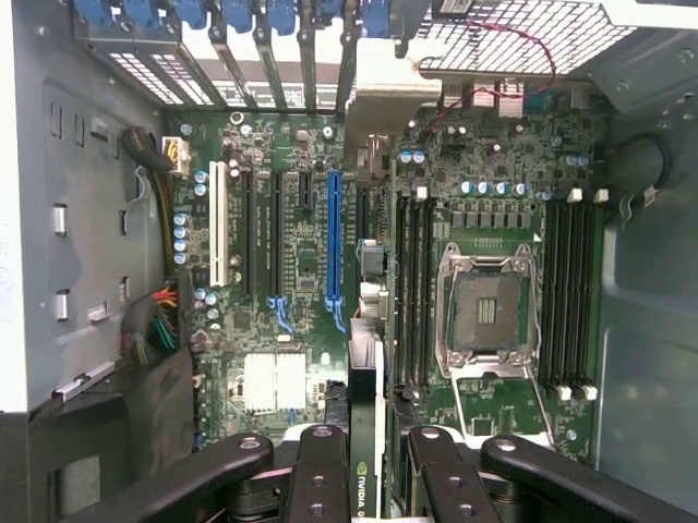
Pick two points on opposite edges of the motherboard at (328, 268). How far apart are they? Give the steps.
Physical span ≈ 31.7 cm
Edges: (178, 264), (599, 277)
Apparent span = √((599 - 178)² + (277 - 264)²) = 421 px
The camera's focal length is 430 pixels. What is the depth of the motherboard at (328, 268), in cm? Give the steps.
Distance from the camera = focal length · physical span / apparent span = 430 · 31.7 / 421 = 32.4 cm
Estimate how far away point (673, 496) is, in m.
0.259
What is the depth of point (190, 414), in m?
0.287
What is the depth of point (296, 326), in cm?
31.7
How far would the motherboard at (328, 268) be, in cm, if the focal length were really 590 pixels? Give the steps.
Distance from the camera = focal length · physical span / apparent span = 590 · 31.7 / 421 = 44.4 cm
